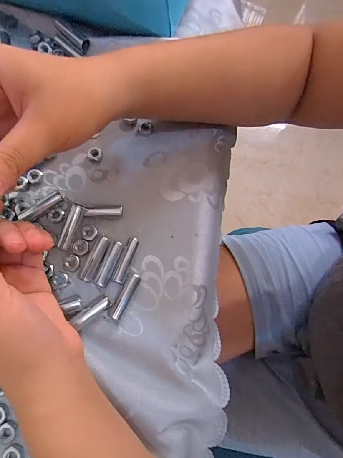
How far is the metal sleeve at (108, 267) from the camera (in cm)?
24.6
